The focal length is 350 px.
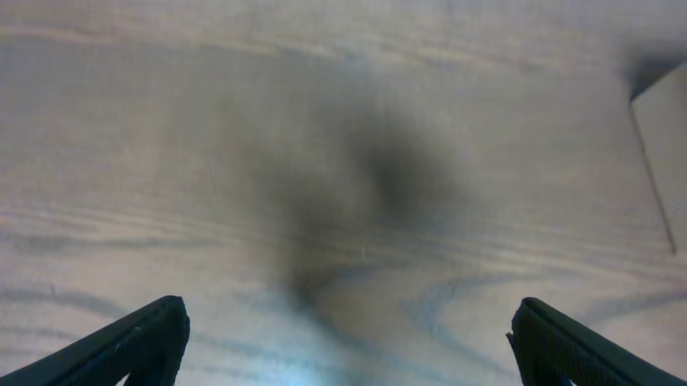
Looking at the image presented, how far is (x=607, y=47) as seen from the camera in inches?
12.68

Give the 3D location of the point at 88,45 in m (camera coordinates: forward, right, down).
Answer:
(0.334, -0.251, -0.144)

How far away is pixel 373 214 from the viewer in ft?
0.894

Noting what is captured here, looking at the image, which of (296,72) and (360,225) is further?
(296,72)

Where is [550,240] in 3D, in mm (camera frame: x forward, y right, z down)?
(263, 154, 36)

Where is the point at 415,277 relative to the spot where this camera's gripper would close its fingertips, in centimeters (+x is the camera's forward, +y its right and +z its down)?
(16.1, 5.2, 2.8)

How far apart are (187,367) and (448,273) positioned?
0.640ft

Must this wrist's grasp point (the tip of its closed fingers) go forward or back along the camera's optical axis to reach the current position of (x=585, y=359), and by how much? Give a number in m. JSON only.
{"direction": "back", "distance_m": 0.028}

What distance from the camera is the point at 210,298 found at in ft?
0.832

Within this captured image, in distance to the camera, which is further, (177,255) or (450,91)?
(450,91)

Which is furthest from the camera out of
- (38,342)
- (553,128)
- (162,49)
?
(162,49)

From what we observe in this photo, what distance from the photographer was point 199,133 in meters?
0.299

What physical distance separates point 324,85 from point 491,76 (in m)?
0.150

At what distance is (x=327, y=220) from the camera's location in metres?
0.272

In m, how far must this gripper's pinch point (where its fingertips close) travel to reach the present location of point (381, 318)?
0.163

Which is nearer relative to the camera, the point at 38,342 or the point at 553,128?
the point at 38,342

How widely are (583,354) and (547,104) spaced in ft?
0.952

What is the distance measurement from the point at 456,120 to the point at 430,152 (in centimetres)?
3.9

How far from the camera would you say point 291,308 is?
0.821 ft

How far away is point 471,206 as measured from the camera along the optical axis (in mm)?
273

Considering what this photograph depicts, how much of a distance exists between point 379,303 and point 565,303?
0.437 ft

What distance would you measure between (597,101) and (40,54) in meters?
0.518

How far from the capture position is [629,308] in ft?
0.807

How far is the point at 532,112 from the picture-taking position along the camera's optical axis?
300 millimetres

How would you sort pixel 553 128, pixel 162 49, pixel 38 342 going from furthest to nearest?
pixel 162 49 → pixel 553 128 → pixel 38 342

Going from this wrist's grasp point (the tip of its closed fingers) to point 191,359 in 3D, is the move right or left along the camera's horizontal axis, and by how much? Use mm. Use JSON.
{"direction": "left", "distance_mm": 107}

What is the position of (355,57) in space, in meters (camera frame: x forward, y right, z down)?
(0.323, 0.008, -0.126)
